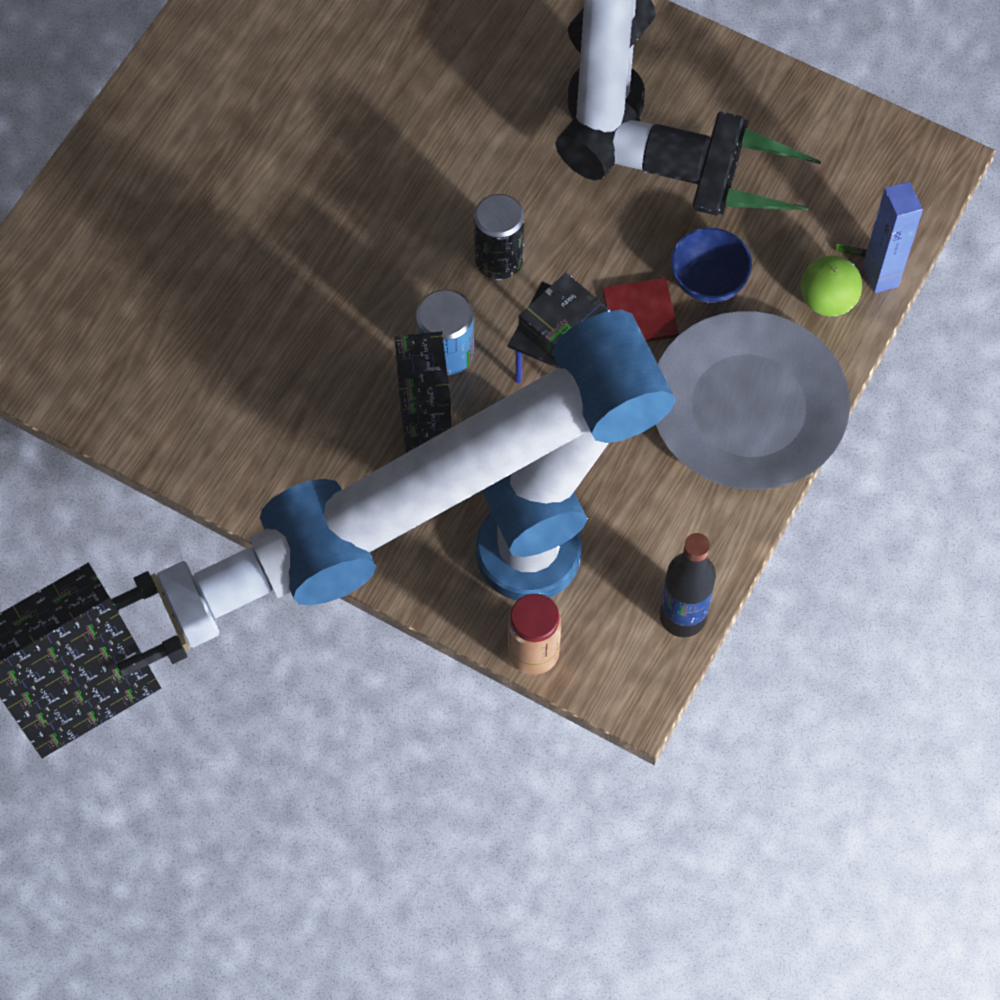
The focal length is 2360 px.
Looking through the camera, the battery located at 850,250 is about 3.21 meters away.
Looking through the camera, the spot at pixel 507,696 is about 3.68 meters away.
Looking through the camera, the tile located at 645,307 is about 3.18 meters away.
